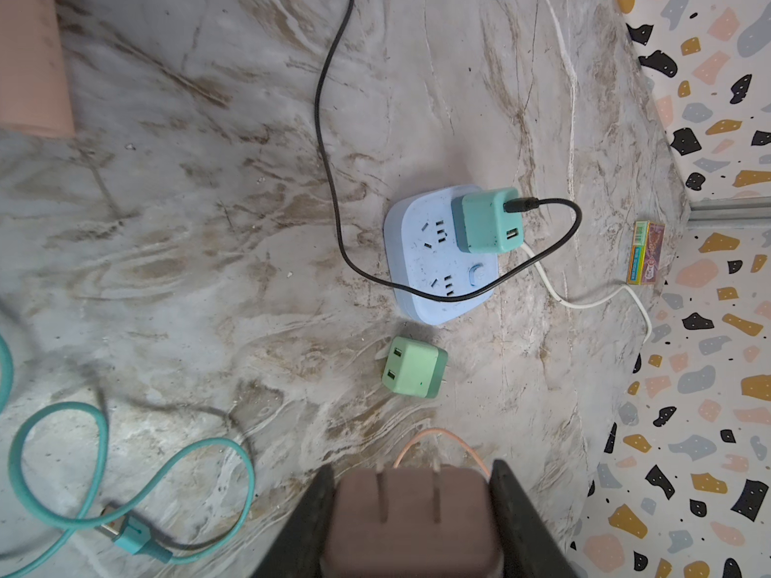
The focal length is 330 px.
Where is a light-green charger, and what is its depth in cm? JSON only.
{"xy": [414, 368], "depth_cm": 26.8}
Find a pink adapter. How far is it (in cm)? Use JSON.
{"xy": [409, 524], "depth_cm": 7.5}
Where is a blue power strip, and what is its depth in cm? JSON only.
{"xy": [429, 274], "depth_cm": 25.6}
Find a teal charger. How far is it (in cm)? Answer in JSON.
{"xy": [483, 223], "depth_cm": 23.4}
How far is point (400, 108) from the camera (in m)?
0.255
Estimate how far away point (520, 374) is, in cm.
39.3
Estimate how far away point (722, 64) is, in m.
0.431
